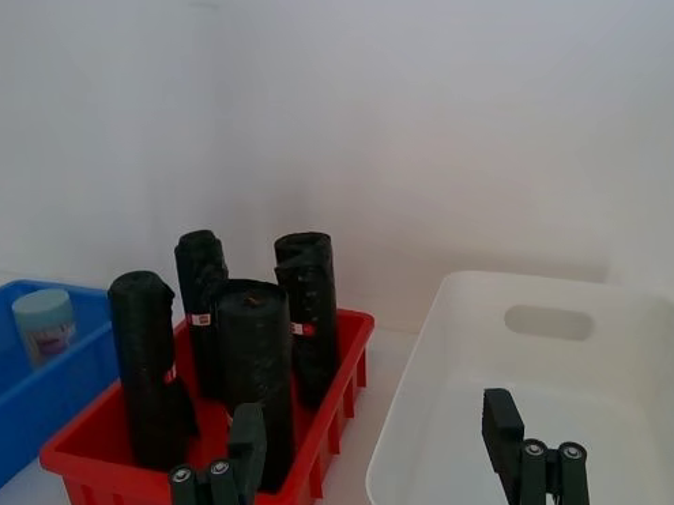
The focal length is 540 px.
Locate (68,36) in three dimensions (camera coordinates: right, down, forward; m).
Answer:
(-0.300, -0.243, 0.606)

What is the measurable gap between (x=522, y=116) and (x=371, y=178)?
16.2 centimetres

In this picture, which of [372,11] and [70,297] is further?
[70,297]

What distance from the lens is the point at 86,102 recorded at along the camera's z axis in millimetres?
634

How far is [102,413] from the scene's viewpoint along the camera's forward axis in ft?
1.323

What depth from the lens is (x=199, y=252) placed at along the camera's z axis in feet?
1.488

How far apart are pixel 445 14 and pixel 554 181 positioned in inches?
7.30

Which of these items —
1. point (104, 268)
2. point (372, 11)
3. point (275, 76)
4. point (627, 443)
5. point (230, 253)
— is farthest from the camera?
point (104, 268)

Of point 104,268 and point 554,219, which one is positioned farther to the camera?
point 104,268

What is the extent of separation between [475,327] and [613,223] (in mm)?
164

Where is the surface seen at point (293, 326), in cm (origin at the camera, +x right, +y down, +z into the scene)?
(-3.6, 6.2, 45.6)

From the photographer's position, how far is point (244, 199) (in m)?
0.619

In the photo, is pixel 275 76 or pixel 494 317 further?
pixel 275 76

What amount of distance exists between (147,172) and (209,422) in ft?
1.037

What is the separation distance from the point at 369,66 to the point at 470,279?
0.227m

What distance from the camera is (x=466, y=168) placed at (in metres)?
0.523

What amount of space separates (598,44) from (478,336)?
11.03 inches

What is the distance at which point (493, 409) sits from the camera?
156 millimetres

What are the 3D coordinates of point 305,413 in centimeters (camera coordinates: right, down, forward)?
(-2.8, 14.4, 48.5)

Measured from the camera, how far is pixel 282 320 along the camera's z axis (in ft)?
1.135

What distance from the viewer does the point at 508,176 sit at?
1.683 feet

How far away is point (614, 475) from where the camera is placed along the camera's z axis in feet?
1.309

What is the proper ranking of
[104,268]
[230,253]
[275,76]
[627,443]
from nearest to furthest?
[627,443], [275,76], [230,253], [104,268]
